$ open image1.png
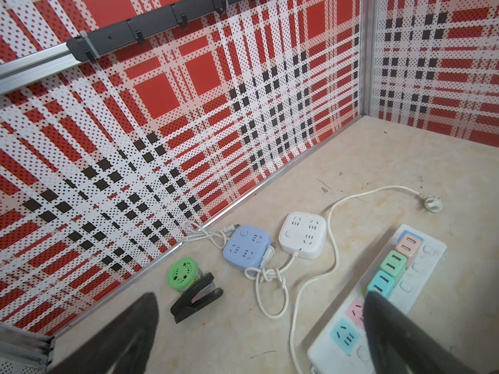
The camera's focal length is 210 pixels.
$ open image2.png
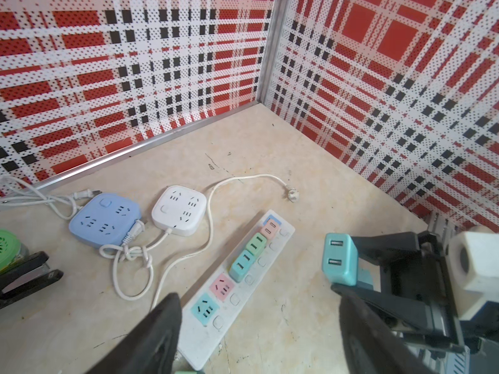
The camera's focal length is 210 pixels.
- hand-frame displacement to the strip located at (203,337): left by 88 millimeters / down by 261 millimeters / forward by 135 millimeters
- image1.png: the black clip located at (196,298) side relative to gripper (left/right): left
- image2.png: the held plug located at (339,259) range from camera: 202 millimeters
